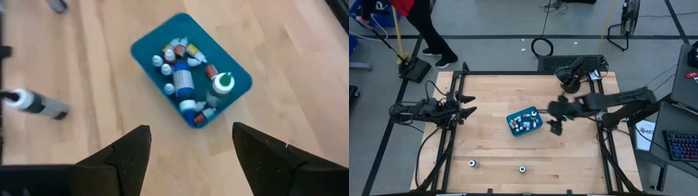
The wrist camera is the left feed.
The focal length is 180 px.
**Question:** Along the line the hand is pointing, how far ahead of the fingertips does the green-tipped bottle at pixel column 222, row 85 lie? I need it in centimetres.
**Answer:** About 13.8 cm along the axis.

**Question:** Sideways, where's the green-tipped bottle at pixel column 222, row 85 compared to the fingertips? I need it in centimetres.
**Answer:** 5.4 cm right.

